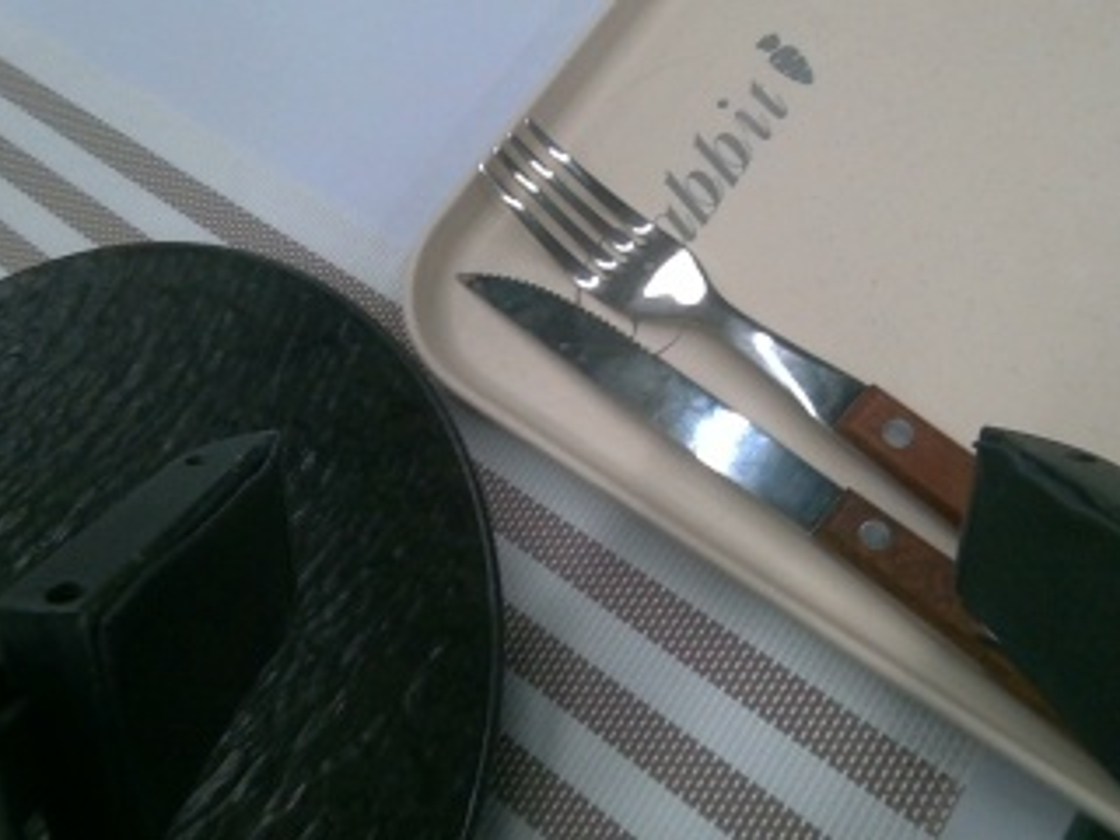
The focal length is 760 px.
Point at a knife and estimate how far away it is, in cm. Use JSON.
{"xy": [852, 530], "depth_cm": 15.6}
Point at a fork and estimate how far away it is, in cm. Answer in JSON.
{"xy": [624, 260], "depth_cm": 19.4}
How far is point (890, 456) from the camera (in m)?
0.16
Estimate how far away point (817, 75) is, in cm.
20.1
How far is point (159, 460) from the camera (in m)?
0.19
